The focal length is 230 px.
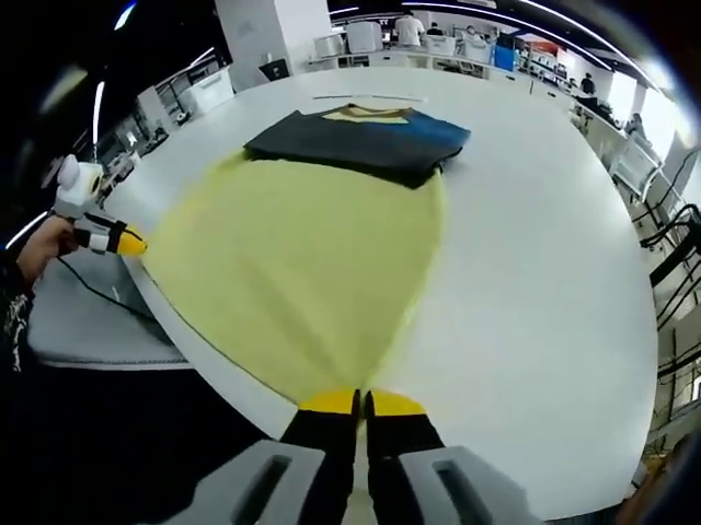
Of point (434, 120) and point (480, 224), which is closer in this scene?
point (480, 224)

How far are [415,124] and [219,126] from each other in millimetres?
626

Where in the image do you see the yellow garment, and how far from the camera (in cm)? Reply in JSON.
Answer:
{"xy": [297, 273], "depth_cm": 16.0}

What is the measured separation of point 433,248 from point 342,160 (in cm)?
15.5

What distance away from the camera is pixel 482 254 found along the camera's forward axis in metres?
0.161

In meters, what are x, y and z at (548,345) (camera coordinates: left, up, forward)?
(-0.133, -0.045, 0.118)

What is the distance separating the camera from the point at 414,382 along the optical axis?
12.4 centimetres

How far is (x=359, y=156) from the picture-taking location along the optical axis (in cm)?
23.6

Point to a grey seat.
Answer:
[88, 322]

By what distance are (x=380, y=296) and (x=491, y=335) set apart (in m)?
0.078

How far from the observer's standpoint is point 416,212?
0.609 ft

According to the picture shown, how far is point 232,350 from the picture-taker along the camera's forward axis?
0.140m

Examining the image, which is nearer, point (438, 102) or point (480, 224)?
point (480, 224)

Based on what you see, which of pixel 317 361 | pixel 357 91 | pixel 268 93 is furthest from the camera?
pixel 268 93

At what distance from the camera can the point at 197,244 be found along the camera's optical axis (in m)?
0.197

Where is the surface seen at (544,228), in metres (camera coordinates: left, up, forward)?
(-0.179, 0.052, 0.166)

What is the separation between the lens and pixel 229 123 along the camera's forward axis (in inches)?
19.29

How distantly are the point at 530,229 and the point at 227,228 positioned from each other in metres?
0.294

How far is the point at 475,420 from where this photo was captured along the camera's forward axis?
0.348 ft
